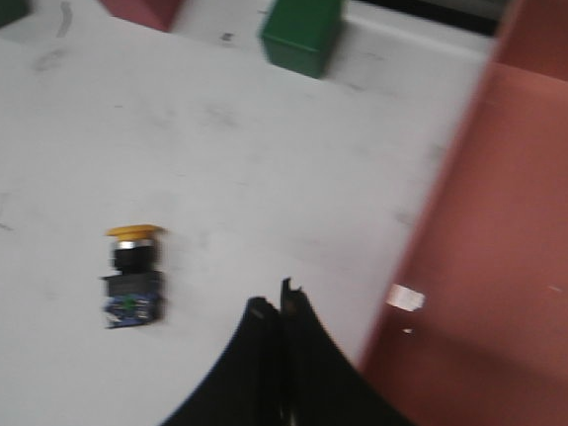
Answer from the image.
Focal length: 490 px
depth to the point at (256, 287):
0.384 m
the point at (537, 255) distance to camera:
0.355 m
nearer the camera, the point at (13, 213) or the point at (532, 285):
the point at (532, 285)
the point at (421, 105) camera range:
0.381 m
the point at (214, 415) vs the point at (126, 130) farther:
the point at (126, 130)
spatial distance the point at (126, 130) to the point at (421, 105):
0.244 m
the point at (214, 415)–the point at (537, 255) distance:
0.343 m
